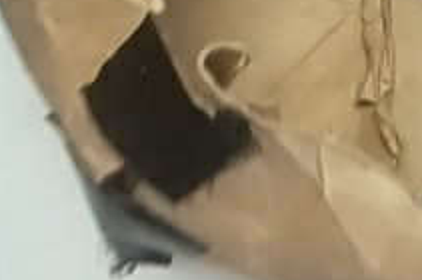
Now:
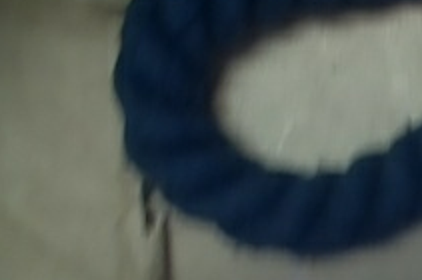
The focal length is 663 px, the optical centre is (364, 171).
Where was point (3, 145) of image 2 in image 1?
out of view
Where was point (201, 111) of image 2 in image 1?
out of view
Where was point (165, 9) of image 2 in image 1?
out of view
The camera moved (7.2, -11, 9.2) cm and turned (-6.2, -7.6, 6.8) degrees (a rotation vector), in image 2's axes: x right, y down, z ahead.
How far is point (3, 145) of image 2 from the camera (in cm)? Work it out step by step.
Same point in image 1: out of view, so can't triangulate
Estimated depth: about 13.8 cm
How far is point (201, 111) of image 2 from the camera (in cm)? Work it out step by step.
Same point in image 1: out of view, so can't triangulate
Estimated depth: about 12.3 cm
